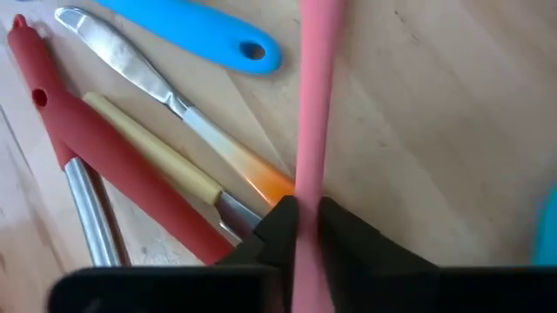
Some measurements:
The TCP reaches the red silicone handle @ 104,149 after a tool-frame translation of 9.8 cm left, 1.2 cm up and 3.6 cm forward.
Viewed through the wrist-mounted camera, the pink utensil handle @ 310,104 is displaced vertically from the gripper's boresight by 3.7 cm up.
Laterally, the butter knife @ 157,86 lies away from the gripper tips by 7.9 cm left.
The alignment correction needed for the blue handle @ 200,31 in the gripper's frame is 4.8 cm left and 6.7 cm up.
Projected onto the approach axis, the distance from the fingertips to the blue handle @ 200,31 comes to 4.7 cm.
